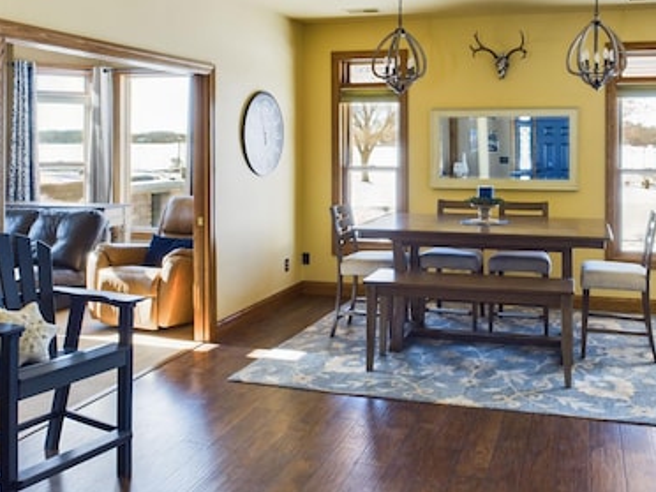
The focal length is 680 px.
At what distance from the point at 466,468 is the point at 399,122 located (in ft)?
12.4

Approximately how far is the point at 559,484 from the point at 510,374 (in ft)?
4.44

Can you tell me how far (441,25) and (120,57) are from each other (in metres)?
2.92

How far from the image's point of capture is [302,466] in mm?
3044

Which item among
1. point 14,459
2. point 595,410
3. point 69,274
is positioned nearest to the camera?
point 14,459

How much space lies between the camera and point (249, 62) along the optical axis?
17.9ft

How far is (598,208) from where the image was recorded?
5487 mm

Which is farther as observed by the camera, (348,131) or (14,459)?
(348,131)

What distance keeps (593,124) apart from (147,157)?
4.84 meters

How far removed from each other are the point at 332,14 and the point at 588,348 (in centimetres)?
343

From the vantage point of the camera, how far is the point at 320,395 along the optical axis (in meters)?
3.89

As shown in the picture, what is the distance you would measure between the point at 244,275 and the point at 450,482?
3060 millimetres

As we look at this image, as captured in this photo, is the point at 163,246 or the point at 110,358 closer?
the point at 110,358

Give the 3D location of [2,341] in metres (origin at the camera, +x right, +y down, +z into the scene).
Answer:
(-1.14, 0.33, 2.63)

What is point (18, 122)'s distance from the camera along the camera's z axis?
7250 mm

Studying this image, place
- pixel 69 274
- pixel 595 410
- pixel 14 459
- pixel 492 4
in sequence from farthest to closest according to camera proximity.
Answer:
pixel 69 274 > pixel 492 4 > pixel 595 410 > pixel 14 459

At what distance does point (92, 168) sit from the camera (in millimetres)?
7717

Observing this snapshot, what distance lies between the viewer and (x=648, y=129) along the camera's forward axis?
17.5ft

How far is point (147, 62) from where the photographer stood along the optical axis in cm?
428

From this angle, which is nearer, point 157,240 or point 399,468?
point 399,468

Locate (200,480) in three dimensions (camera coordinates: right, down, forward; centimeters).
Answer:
(-51, 95, 297)

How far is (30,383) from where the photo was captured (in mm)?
2721

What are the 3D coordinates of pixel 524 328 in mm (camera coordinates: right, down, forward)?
(1481, 624, 5051)
